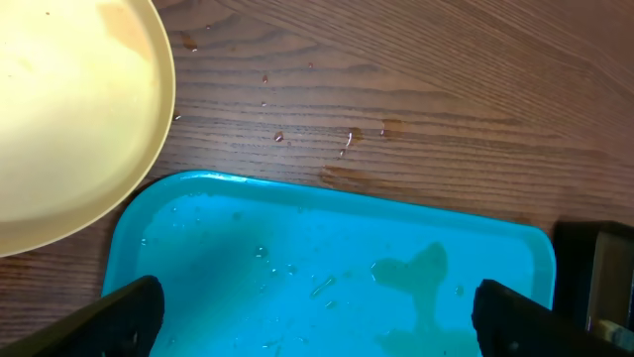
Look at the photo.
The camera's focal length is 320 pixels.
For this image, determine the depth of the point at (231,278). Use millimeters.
About 220 mm.
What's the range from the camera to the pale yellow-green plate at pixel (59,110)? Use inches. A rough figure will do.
Maybe 7 in.
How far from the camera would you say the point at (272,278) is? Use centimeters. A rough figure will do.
Looks like 23 cm.
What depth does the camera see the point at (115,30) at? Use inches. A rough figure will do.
Roughly 7 in.
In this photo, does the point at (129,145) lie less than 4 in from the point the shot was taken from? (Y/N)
N.
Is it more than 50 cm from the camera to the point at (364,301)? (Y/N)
N.
